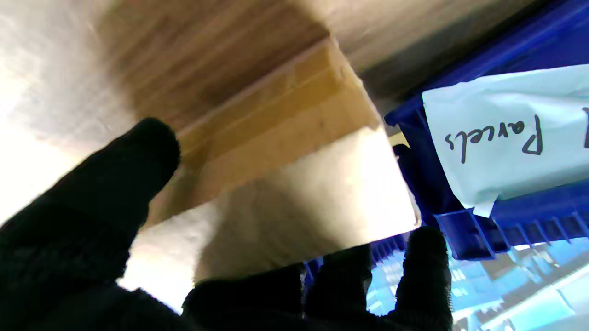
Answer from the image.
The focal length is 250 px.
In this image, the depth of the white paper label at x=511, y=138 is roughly 174 mm.
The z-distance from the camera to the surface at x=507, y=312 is 353 mm.
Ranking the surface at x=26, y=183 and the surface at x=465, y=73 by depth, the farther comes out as the surface at x=465, y=73.
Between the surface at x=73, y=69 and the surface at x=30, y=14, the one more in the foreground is the surface at x=30, y=14.
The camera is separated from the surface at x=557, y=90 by 156 mm.
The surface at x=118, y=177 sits 67 mm from the camera.
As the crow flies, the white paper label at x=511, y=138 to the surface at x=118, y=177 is 232 mm.
